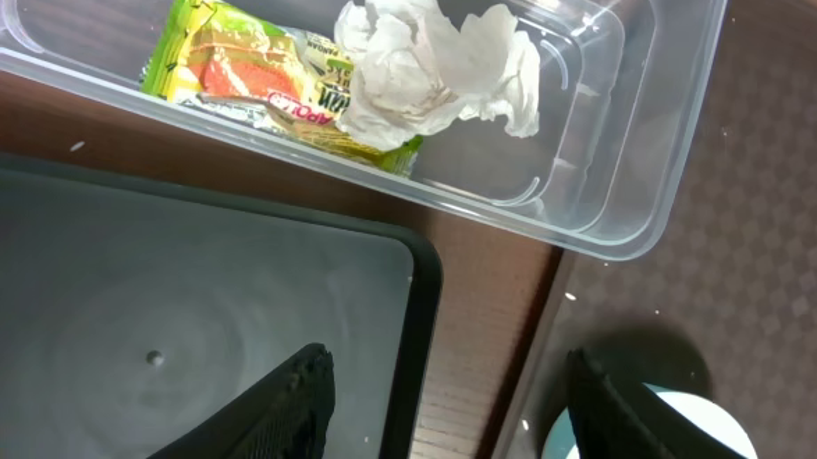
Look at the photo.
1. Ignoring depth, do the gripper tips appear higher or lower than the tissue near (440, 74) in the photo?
In the photo, the gripper tips appear lower than the tissue near (440, 74).
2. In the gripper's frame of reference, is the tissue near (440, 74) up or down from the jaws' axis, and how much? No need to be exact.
Go 0.04 m up.
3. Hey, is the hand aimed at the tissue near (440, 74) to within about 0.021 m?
No.
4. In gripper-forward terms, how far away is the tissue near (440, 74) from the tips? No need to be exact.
That'd be 0.13 m.
